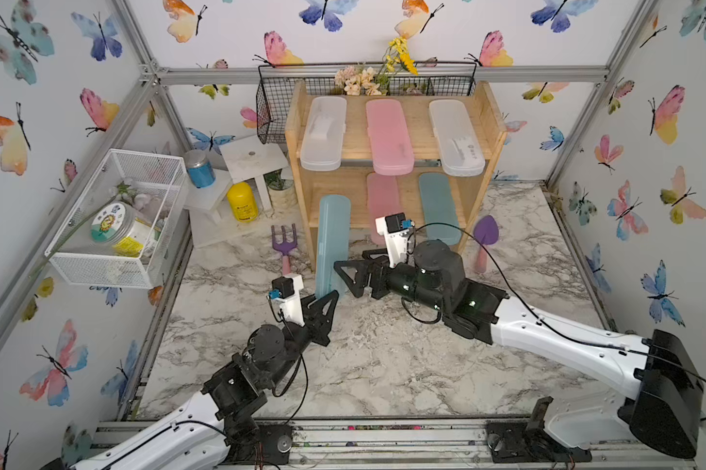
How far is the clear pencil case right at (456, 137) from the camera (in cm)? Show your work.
True size: about 7.8 cm
Opposite edges: (436, 142), (476, 132)
Size in pixels = sqrt((476 - 436)^2 + (142 - 132)^2) = 41 px
Focal length: about 370 px
Depth = focal length * true size / size in pixels = 370 * 7.8 / 41 = 70.4 cm
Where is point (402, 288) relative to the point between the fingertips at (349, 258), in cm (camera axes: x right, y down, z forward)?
9.3, 4.1, -8.8
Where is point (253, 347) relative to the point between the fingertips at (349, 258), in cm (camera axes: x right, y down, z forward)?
-14.3, 11.8, -15.4
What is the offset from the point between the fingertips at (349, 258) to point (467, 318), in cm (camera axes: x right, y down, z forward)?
18.2, 7.0, -16.4
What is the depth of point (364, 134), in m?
0.71
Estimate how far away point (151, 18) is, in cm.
86.3
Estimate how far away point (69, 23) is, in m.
0.73
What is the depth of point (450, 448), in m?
0.75
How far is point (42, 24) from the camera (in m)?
0.67
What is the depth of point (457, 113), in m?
0.75
